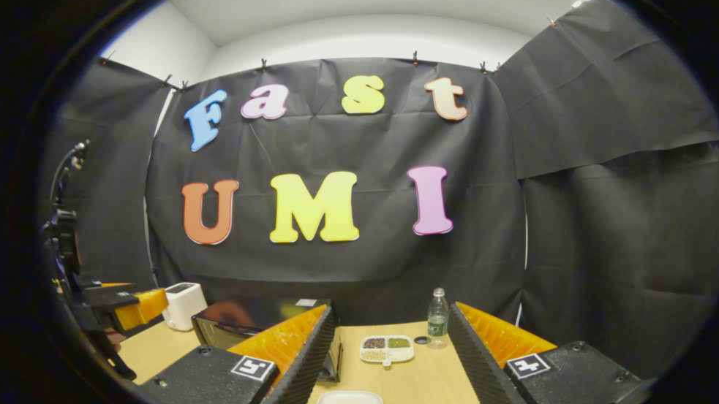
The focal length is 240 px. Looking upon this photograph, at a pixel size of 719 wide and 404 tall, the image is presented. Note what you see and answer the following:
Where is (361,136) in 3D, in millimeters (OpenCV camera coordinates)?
(5, -330, 1003)

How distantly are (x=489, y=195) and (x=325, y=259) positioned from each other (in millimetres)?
754

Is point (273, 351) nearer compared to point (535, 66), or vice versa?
point (273, 351)

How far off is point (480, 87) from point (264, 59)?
1.269 metres

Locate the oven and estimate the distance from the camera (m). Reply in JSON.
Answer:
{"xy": [237, 320], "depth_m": 0.445}

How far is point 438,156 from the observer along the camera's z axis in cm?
96.0

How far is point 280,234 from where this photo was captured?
925mm

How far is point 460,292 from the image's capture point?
83.7 cm

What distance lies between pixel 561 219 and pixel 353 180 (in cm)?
85.5

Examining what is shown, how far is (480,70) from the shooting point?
1043mm

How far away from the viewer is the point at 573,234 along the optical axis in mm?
559

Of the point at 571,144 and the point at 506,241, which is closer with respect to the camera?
the point at 571,144

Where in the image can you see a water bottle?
(437, 319)

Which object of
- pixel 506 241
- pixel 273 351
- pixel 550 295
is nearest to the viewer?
pixel 273 351

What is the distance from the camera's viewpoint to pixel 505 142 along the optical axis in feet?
3.073

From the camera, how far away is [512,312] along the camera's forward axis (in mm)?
797

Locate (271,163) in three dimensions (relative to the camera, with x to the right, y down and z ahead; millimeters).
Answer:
(-391, -197, 982)

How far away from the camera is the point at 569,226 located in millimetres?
585

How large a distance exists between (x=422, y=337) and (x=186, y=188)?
1.260 meters
